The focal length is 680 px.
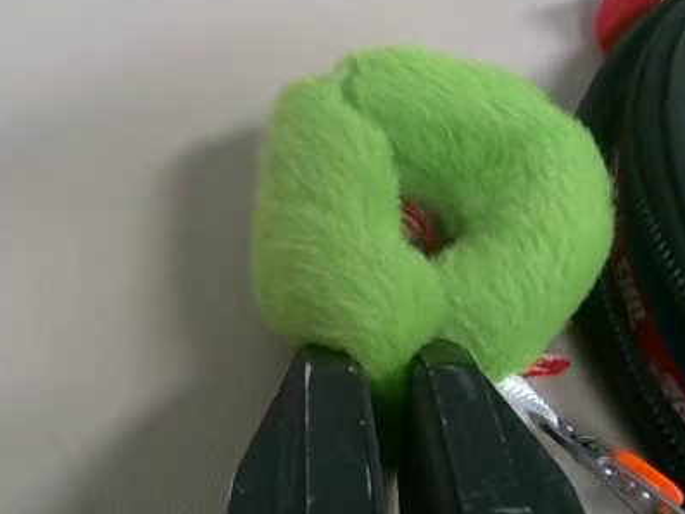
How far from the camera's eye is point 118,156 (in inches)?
4.84

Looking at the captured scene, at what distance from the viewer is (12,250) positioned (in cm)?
11.0

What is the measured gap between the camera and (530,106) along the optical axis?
103 mm

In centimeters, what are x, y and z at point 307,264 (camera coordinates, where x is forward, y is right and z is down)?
(8.6, -0.4, 0.1)

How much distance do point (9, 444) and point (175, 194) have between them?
50mm

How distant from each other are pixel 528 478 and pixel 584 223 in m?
0.045

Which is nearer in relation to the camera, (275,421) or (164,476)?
(275,421)

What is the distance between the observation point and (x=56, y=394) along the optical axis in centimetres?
10.0

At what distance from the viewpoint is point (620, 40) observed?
0.470 ft

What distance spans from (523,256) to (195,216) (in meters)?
0.056

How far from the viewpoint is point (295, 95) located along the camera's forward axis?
3.94 inches

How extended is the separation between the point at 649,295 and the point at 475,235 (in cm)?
3.2

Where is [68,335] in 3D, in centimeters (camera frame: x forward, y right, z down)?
(10.5, -4.3, 1.2)

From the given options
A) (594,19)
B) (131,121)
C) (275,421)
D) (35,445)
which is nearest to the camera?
(275,421)

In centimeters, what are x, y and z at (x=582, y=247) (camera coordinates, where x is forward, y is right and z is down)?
(9.8, 3.4, -0.1)

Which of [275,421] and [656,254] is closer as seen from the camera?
[275,421]

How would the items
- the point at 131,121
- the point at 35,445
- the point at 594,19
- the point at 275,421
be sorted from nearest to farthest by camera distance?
the point at 275,421
the point at 35,445
the point at 131,121
the point at 594,19

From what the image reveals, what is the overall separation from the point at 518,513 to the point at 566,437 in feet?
0.164

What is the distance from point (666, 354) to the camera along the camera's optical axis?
10.8 centimetres

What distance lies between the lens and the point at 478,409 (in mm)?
74

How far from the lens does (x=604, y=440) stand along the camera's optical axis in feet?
0.369
